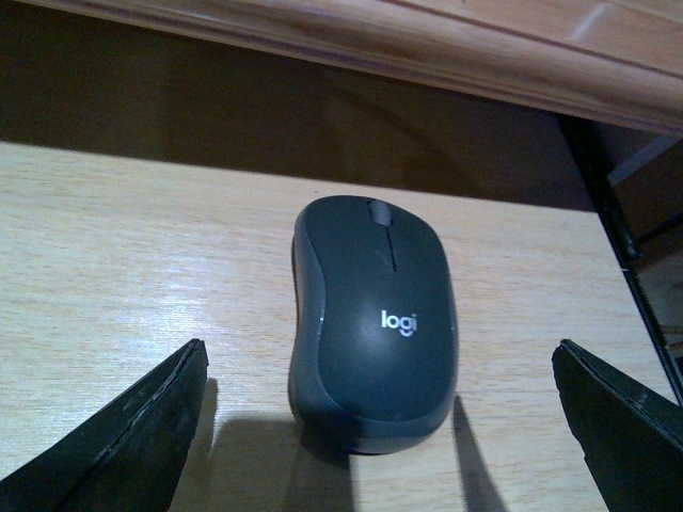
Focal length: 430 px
Input: For my lab report, what is the width of the mouse at pixel column 375, row 321? A rough figure will do.
Output: About 5cm.
Input: Estimate the true distance between the mouse at pixel column 375, row 321 and the pale wood shelf at pixel column 107, row 245. A rough figure will do.
Output: About 9cm.
Input: Which is at a greater distance from the camera, the pale wood shelf at pixel column 107, row 245 or the mouse at pixel column 375, row 321?
Output: The pale wood shelf.
